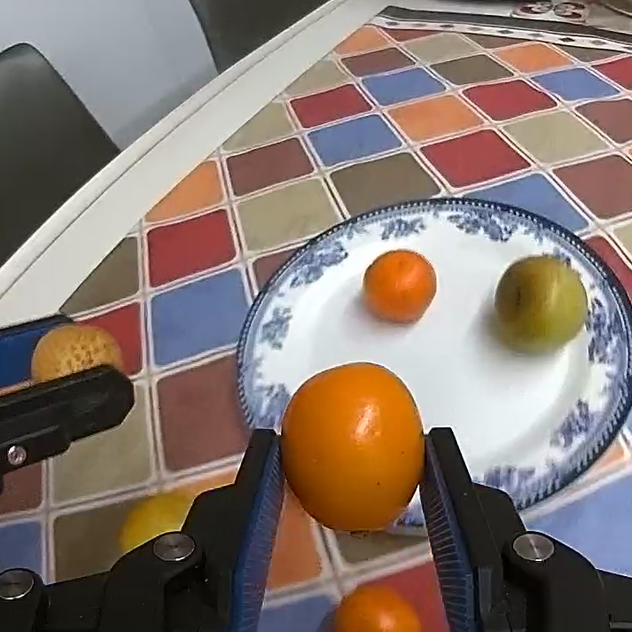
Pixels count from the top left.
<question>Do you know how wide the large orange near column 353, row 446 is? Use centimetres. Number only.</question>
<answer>3.0</answer>
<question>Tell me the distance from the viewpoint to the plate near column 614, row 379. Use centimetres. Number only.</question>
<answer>24.6</answer>
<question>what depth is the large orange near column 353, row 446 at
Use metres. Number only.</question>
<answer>0.105</answer>
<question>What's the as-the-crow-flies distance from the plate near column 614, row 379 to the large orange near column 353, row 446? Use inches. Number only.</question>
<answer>7.5</answer>
